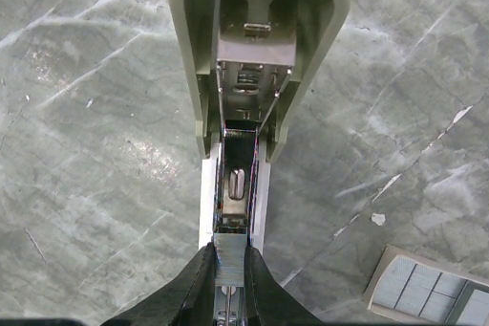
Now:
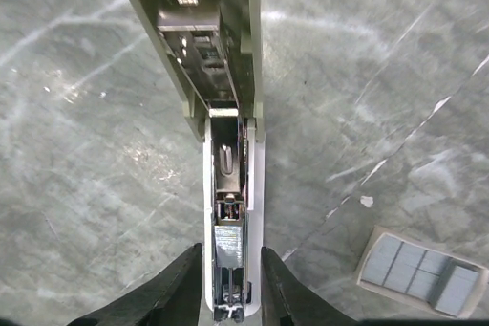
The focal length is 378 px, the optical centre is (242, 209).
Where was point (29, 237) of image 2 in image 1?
[13, 257]
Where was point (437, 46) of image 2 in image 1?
[459, 50]
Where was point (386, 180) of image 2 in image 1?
[399, 196]
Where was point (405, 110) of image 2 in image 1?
[422, 121]
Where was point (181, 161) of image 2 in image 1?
[177, 176]
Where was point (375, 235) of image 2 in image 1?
[388, 256]
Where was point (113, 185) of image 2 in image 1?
[102, 202]
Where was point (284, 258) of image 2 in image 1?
[288, 278]
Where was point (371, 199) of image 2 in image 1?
[382, 216]
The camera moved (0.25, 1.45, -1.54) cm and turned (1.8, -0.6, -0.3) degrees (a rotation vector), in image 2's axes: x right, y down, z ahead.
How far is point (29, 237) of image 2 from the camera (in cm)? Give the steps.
Match in image 1: (13, 257)
Lens distortion: small
Corrected for the turn = (13, 257) rotated by (-1.8, 0.6, 0.3) degrees = (17, 268)
Disparity in y = 268 − 237 = 31 px
Pixels from centre = 268 − 209 = 59 px
Depth = (focal length × move down − pixels from centre × move ahead) / disparity = (378 × 1.45 − 59 × (-1.54)) / 31 = (548.1 − (-90.86)) / 31 = 638.96 / 31 = 20.6 cm
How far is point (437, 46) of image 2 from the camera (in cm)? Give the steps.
Match in image 1: (459, 50)
Lens distortion: small
Corrected for the turn = (459, 50) rotated by (-1.8, 0.6, 0.3) degrees = (462, 64)
Disparity in x = 462 − 437 = 25 px
Pixels from centre = 462 − 242 = 220 px
Depth = (focal length × move right − pixels from centre × move ahead) / disparity = (378 × 0.25 − 220 × (-1.54)) / 25 = (94.5 − (-338.8)) / 25 = 433.3 / 25 = 17.3 cm
